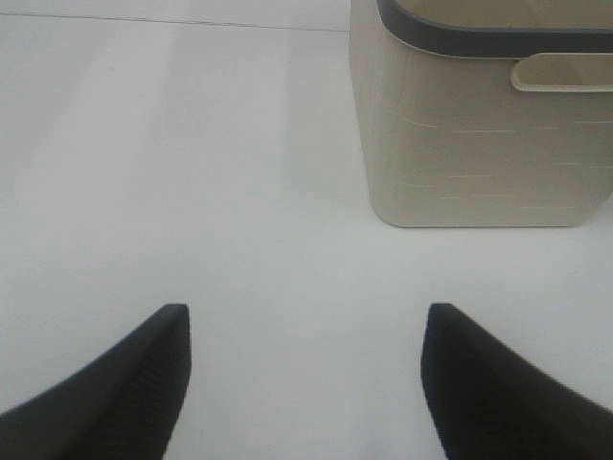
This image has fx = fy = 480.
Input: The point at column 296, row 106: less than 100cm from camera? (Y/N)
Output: Y
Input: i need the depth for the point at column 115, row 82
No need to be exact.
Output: 61cm
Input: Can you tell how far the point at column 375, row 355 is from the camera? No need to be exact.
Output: 39cm
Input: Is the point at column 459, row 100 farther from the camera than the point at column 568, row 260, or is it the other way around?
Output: the point at column 568, row 260
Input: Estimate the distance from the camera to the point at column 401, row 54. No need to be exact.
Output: 33cm
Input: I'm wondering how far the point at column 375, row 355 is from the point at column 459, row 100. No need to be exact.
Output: 21cm
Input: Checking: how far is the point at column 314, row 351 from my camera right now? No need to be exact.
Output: 39cm
